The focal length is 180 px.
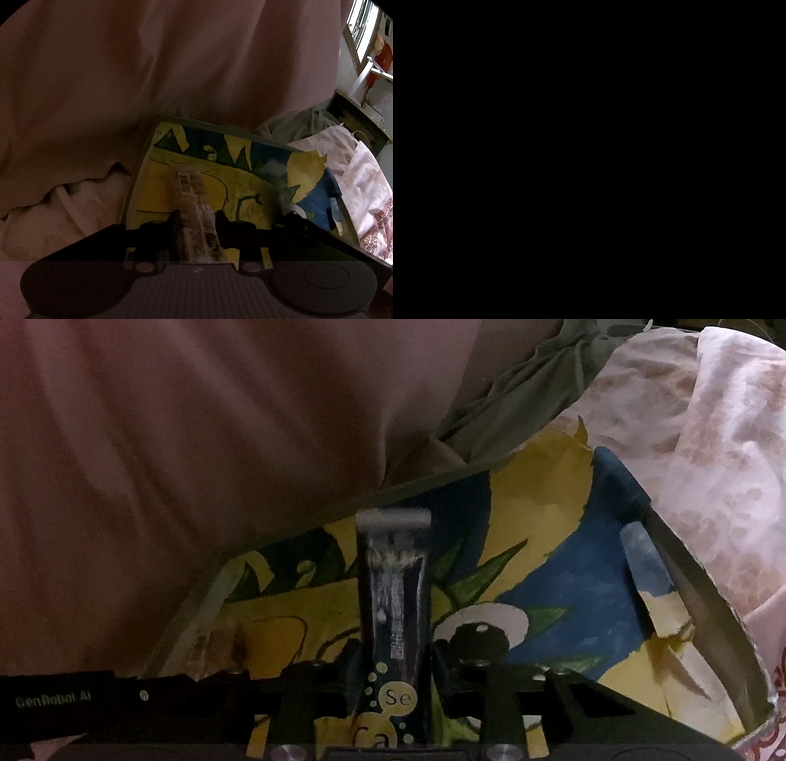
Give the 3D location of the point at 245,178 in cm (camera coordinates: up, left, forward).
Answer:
(-1.2, -7.3, 28.7)

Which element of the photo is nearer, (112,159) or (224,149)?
(112,159)

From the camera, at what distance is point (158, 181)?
0.236m

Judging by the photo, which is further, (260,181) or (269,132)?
(269,132)

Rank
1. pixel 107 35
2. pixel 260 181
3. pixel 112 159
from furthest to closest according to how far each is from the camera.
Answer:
pixel 260 181 > pixel 112 159 > pixel 107 35

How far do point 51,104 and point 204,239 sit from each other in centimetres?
23.8

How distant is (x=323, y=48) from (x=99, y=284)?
1.264ft

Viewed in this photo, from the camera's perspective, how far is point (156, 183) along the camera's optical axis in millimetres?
232

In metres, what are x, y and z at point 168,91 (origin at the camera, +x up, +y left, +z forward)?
(0.119, 0.047, 0.253)

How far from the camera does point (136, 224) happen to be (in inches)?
7.19

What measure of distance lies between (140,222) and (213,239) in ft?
0.266

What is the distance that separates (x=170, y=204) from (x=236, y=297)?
17.6cm

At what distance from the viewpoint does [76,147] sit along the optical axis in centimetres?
19.6

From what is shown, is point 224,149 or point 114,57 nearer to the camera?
point 114,57

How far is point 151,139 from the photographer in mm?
260

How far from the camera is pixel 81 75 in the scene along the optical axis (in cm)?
16.2

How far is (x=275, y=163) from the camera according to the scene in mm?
333

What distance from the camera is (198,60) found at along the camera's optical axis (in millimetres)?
217

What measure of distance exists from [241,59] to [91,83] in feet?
0.692

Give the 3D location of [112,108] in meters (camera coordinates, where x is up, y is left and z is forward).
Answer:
(0.080, 0.110, 0.203)

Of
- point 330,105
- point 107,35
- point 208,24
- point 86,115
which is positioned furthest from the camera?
point 330,105

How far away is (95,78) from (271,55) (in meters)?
0.254

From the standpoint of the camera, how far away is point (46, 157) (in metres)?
0.171
